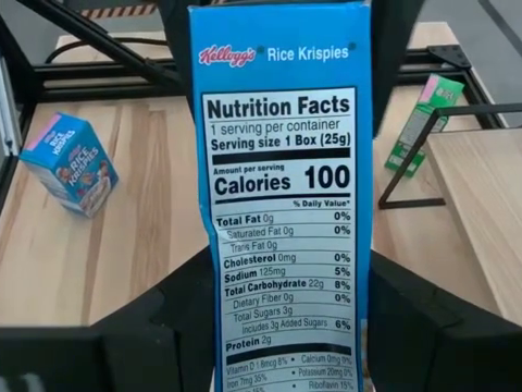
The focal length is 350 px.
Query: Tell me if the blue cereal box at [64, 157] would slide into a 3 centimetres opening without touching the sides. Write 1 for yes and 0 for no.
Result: 0
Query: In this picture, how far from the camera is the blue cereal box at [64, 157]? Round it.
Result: 0.39 metres
